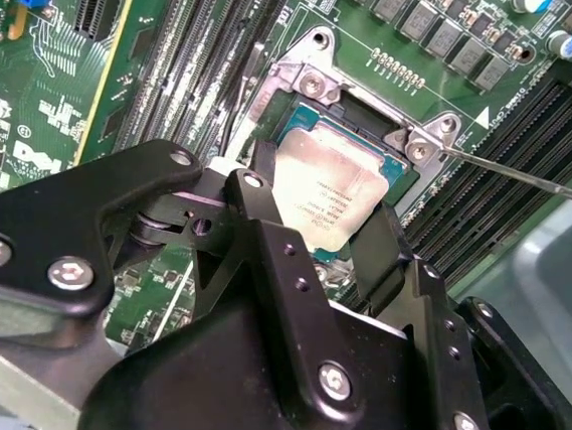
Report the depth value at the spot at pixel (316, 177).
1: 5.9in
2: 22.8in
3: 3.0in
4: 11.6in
1
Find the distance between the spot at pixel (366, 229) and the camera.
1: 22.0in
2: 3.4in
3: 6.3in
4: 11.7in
3
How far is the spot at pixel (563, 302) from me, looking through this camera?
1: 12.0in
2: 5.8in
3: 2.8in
2
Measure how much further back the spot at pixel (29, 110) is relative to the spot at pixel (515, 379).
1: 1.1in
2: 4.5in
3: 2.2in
3
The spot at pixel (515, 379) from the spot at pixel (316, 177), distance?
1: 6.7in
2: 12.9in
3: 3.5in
3
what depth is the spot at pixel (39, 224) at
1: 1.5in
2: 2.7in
2
